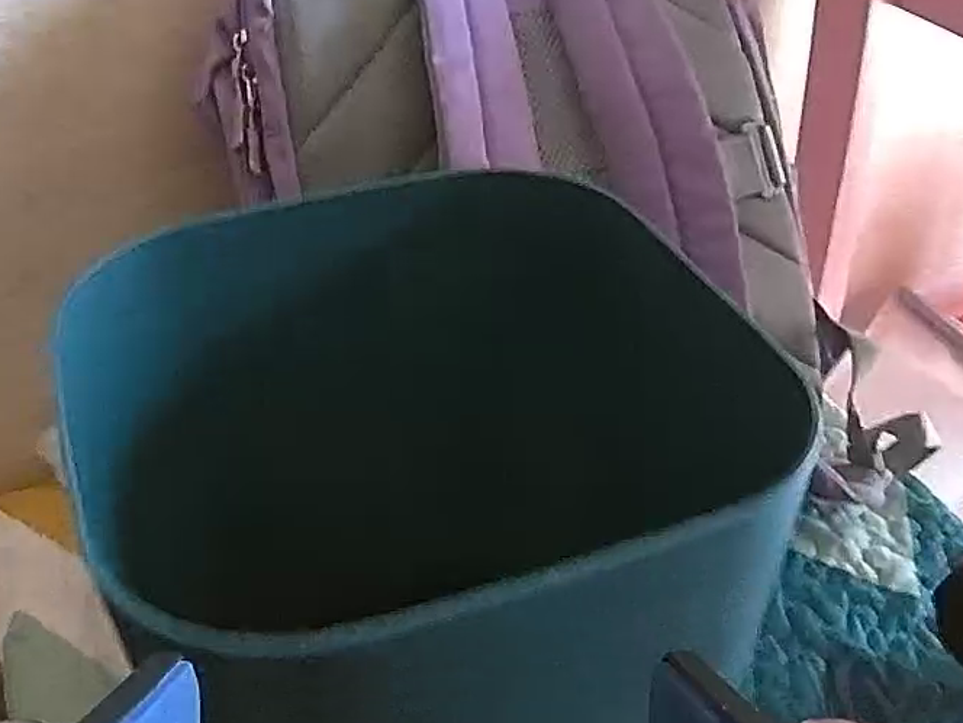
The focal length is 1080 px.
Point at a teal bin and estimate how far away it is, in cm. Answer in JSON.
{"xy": [424, 459], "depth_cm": 51.1}
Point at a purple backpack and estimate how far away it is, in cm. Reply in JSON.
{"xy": [464, 6], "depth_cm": 55.1}
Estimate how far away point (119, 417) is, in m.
0.412
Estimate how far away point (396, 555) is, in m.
0.540
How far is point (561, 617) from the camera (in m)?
0.271
